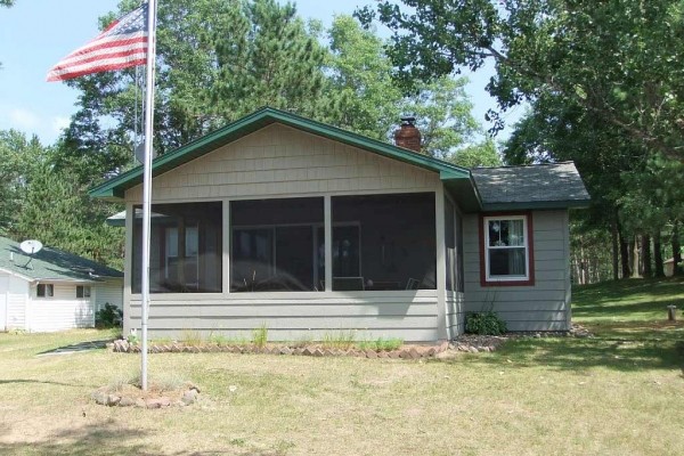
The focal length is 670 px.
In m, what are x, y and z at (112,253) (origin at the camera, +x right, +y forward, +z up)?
(-13.29, 39.00, -1.48)

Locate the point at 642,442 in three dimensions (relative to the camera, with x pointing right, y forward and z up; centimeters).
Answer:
(272, 611, -195)

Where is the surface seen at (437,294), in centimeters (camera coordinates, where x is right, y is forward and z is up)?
(155, 1097, -109)

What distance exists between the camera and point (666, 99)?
44.9ft

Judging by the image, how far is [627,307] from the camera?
23.6 metres

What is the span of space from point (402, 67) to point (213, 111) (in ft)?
37.7

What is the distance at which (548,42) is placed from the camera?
14969mm

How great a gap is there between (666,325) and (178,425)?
13.3 metres

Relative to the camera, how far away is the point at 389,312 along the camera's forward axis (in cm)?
1115

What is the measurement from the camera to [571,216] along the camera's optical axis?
32625mm

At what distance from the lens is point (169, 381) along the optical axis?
7.95 metres

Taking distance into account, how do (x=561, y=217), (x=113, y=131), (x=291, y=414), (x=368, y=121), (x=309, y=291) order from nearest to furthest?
(x=291, y=414)
(x=309, y=291)
(x=561, y=217)
(x=113, y=131)
(x=368, y=121)

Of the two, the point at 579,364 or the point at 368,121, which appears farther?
the point at 368,121

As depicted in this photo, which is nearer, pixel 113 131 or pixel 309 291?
pixel 309 291

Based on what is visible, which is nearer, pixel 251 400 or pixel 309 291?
pixel 251 400

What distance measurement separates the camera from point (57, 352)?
41.5ft

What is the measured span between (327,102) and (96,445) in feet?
71.7

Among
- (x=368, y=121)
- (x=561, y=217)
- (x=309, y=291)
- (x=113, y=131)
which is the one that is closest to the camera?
(x=309, y=291)

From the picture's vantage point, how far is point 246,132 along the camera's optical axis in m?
12.0

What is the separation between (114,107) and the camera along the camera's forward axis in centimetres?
2992

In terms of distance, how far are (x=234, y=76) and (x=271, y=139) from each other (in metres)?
15.0

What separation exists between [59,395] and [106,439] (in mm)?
2096

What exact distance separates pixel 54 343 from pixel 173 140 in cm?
1610
